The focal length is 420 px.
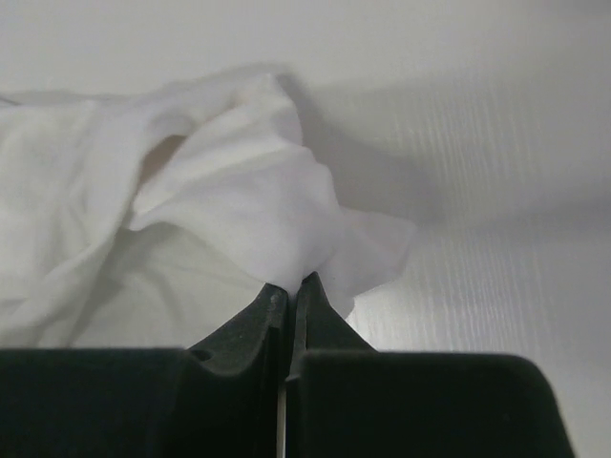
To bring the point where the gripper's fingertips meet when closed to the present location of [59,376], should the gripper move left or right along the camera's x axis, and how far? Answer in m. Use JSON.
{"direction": "left", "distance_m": 0.016}

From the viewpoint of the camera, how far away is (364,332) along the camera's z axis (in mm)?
232

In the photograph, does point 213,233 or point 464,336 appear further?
point 464,336

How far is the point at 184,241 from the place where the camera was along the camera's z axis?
262mm

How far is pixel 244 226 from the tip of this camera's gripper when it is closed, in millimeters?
27

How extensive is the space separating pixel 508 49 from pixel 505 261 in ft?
0.33

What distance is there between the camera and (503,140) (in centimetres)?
19.5

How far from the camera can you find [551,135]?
187 mm

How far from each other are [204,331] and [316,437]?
253mm

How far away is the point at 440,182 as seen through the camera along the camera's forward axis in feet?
0.68

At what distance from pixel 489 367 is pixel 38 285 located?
0.34 metres

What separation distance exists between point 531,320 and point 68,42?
0.33 meters

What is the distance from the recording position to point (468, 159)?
7.92 inches

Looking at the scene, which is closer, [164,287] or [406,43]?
[406,43]

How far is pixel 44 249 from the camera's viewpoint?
0.30 m

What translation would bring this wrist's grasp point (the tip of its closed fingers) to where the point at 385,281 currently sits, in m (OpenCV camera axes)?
(0.042, 0.008, 0.053)

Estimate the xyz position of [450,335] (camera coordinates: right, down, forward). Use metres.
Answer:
(0.076, 0.056, 0.215)

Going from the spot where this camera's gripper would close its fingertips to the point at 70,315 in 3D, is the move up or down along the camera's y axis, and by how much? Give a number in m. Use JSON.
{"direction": "down", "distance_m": 0.044}

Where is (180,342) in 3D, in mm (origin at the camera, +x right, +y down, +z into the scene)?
(-82, 75, 275)

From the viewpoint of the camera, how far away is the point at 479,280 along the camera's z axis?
20.7cm

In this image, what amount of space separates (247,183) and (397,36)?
0.376ft

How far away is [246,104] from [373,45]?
0.07m

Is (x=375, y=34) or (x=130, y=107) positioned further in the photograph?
(x=130, y=107)

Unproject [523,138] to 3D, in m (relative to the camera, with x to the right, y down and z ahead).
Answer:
(0.103, -0.042, 0.191)

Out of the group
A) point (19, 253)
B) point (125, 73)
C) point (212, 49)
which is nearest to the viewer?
point (212, 49)

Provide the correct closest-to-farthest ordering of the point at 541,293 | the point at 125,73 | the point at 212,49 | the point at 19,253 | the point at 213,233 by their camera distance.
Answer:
the point at 213,233
the point at 541,293
the point at 212,49
the point at 125,73
the point at 19,253

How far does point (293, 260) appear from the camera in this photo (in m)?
0.14
